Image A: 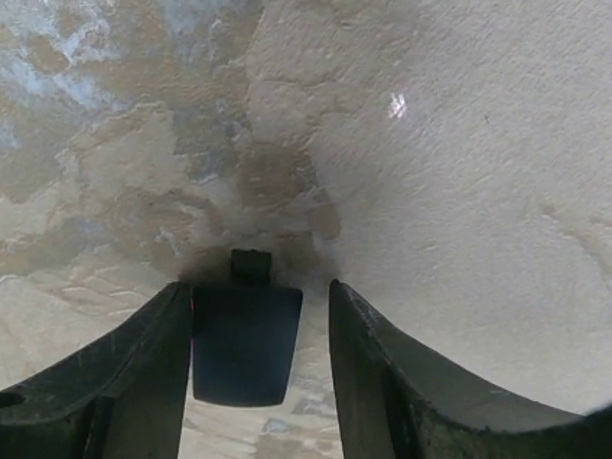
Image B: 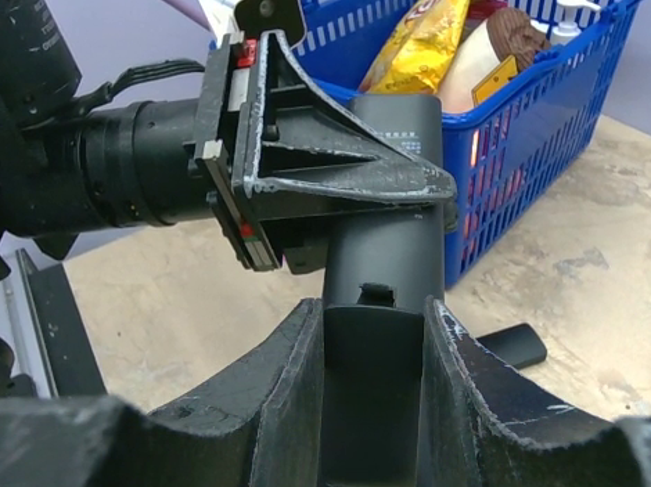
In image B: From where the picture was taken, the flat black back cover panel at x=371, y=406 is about 148 mm away.
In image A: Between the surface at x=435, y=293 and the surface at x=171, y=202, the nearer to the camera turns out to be the surface at x=171, y=202.
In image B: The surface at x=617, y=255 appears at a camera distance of 522 mm.
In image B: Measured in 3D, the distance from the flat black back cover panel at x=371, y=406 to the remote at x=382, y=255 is 72 mm.
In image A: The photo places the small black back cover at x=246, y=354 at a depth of 150 mm.
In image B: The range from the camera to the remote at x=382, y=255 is 206 mm.
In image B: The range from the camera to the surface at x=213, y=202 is 217 mm.
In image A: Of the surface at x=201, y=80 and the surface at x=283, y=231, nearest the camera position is the surface at x=201, y=80.
